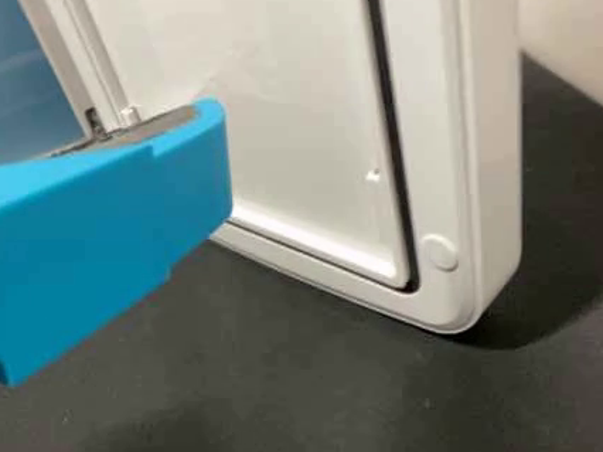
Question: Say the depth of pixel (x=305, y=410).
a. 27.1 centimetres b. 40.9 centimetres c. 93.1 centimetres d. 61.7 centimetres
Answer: a.

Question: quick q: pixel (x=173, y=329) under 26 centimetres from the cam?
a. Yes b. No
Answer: b.

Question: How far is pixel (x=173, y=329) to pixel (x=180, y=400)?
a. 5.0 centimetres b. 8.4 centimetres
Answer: a.

